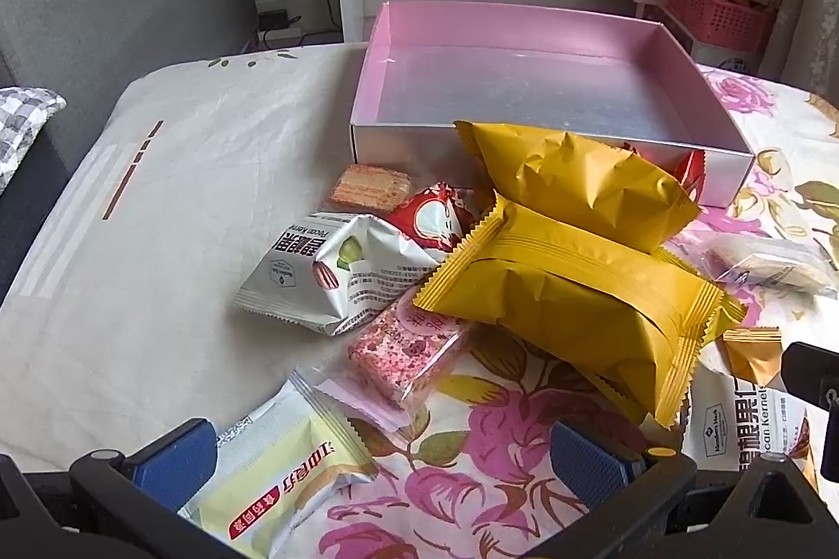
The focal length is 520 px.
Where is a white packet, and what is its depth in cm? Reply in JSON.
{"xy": [331, 270], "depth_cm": 21.2}
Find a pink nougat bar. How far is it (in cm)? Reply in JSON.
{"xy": [408, 349], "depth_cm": 21.9}
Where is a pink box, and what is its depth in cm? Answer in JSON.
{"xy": [615, 79], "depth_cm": 37.7}
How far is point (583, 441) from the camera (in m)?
0.12
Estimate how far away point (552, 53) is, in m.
0.40
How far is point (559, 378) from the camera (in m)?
0.23
